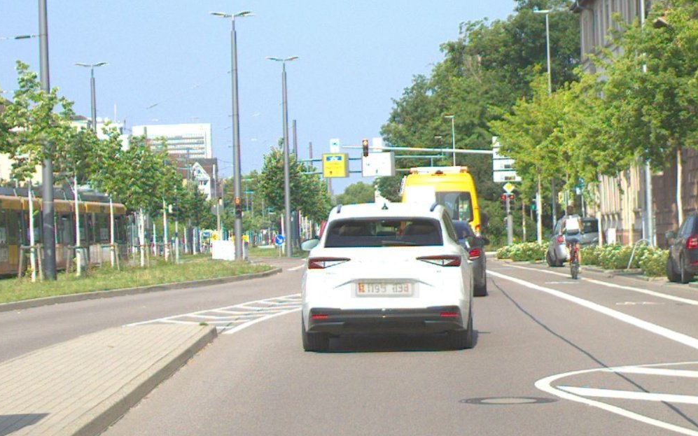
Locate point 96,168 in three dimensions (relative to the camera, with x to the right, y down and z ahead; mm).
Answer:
(-8028, -1562, 76539)

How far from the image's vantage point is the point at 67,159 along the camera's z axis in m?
66.2

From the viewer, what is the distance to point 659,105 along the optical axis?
56.3 metres

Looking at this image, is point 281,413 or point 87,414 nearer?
point 87,414

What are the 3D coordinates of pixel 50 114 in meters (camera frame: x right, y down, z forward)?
(-8.12, -2.81, 65.53)

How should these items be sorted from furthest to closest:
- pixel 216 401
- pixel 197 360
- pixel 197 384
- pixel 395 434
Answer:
pixel 197 360, pixel 197 384, pixel 216 401, pixel 395 434

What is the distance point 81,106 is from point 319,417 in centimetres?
4907

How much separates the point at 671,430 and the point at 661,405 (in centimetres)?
201

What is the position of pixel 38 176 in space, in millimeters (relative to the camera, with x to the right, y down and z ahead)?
(-8466, -1122, 65562)

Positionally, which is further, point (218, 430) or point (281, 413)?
point (281, 413)

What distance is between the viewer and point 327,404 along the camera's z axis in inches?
762

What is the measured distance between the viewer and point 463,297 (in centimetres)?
2463

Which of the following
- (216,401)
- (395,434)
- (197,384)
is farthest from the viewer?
(197,384)

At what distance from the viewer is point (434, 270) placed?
969 inches

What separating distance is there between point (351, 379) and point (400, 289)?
7.89 ft

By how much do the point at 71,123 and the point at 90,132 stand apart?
384 inches

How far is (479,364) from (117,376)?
435 centimetres

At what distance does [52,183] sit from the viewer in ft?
216

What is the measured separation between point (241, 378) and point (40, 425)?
619cm

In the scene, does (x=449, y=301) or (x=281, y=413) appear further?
(x=449, y=301)

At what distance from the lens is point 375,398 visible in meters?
20.1

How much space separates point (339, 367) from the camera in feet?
78.6

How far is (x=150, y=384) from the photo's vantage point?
66.7ft
